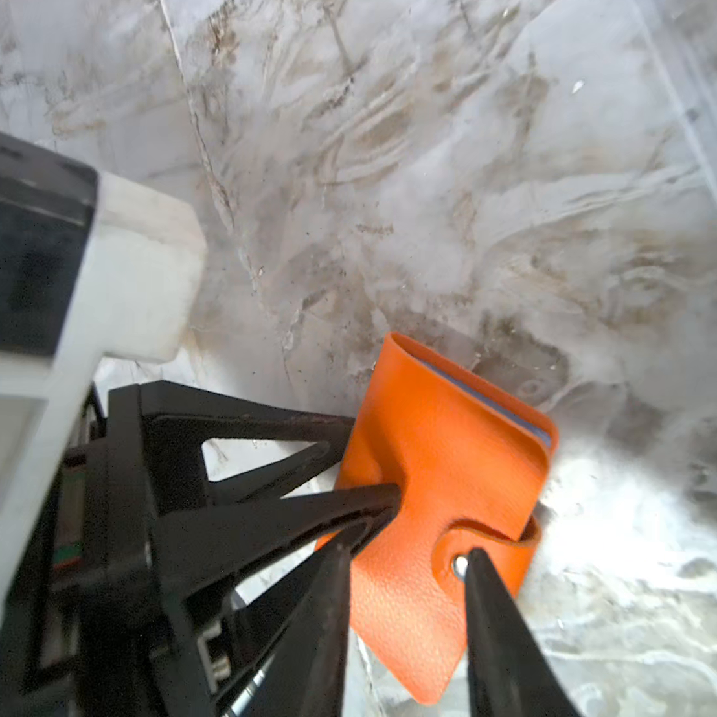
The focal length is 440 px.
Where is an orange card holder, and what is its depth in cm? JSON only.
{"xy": [448, 437], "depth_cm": 14.8}
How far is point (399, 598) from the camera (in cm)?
15.8
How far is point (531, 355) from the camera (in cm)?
14.9
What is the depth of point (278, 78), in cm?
20.2
